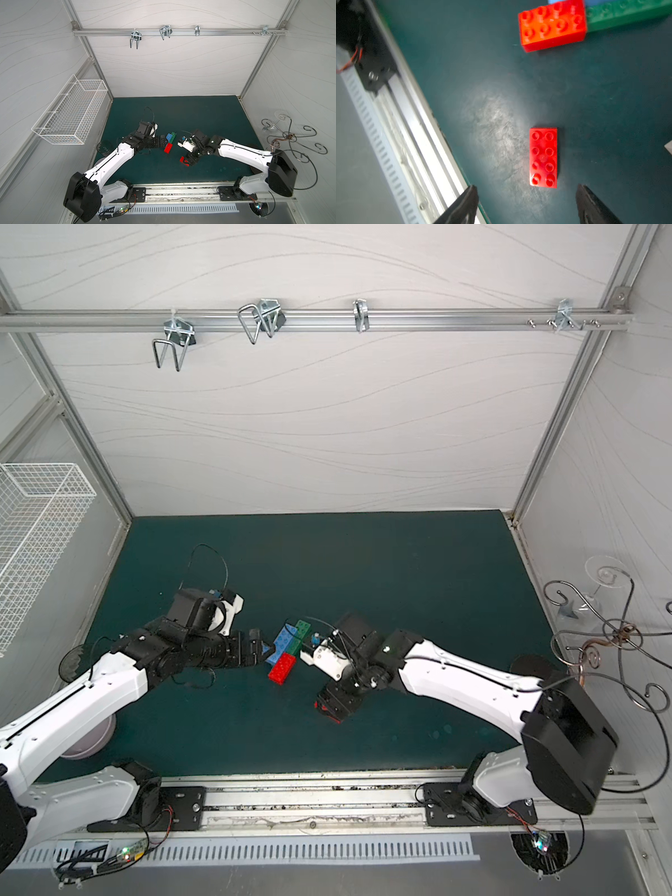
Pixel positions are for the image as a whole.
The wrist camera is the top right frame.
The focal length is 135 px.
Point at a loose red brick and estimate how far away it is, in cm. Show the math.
Position in the image: (543, 157)
Edge pixels: (529, 157), (558, 157)
Span in the image = 558 - 529 = 29 px
Actual span ~ 3.4 cm
Distance from the camera = focal length * actual span / span in the image = 135 * 3.4 / 29 = 15.8 cm
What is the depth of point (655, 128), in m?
0.151
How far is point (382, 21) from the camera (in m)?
0.242
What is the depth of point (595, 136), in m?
0.165
